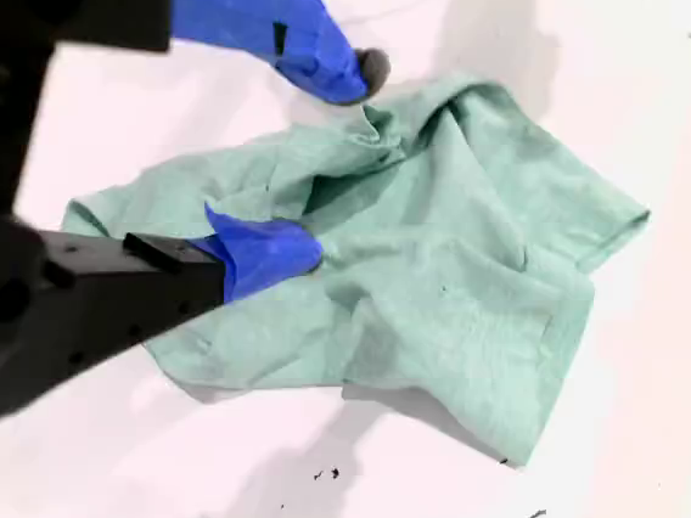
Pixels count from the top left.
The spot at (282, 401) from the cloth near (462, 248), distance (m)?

About 0.102m.

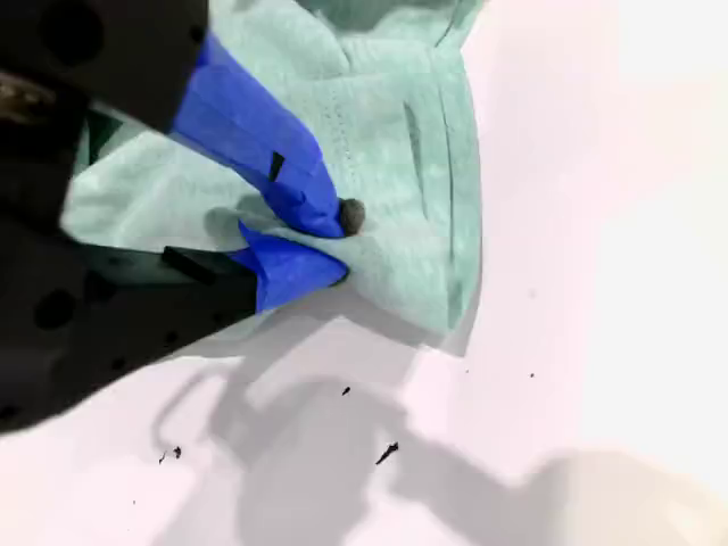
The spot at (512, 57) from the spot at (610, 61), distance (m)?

About 0.028m.

